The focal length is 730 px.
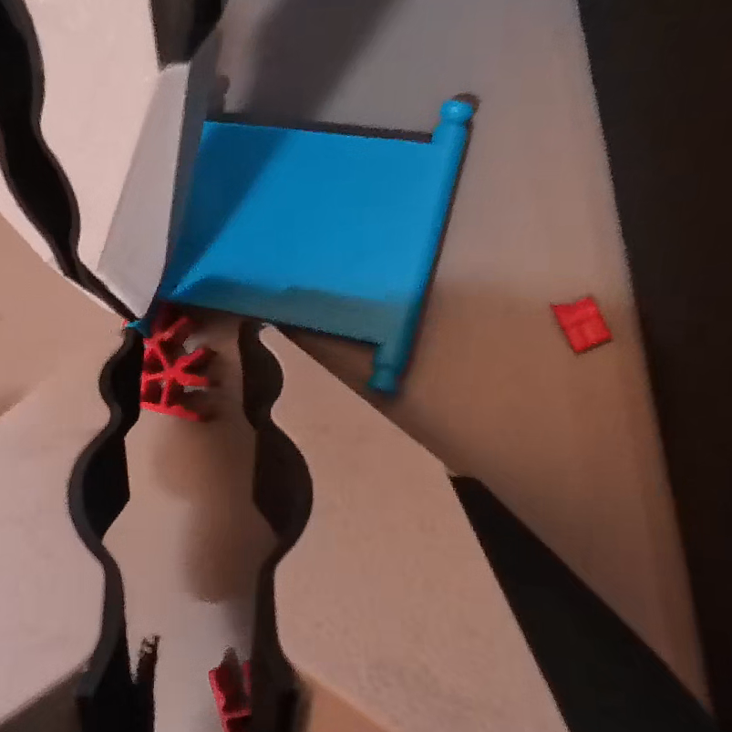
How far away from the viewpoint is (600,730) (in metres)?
0.070

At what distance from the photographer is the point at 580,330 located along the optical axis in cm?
13.9

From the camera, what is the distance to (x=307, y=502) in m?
0.092

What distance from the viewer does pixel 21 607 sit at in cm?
6.8

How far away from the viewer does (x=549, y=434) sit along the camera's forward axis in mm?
140

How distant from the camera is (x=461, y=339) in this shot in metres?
0.145

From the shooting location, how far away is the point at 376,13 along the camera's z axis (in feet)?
0.517
